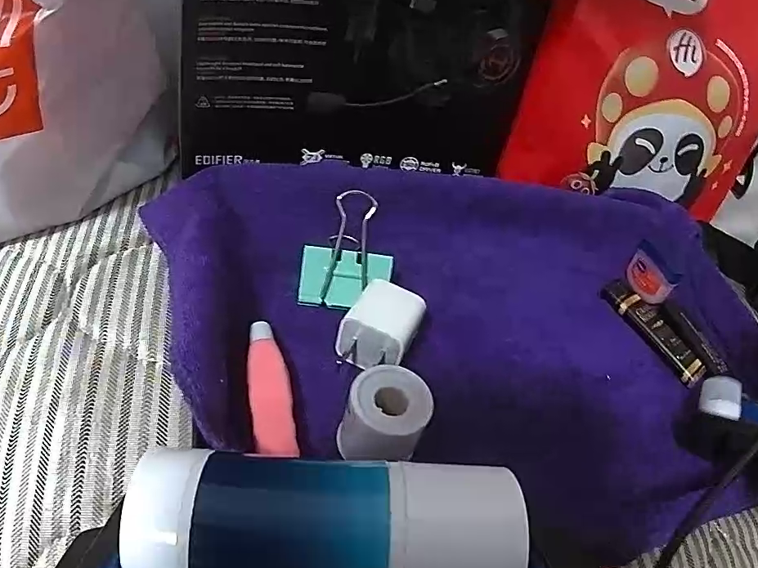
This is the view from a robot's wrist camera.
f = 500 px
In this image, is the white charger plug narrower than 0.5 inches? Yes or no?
no
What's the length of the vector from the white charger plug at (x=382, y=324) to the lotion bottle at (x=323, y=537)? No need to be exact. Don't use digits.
five inches
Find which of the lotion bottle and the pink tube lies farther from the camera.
the pink tube
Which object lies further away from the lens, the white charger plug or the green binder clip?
the green binder clip
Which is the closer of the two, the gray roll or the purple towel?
the gray roll
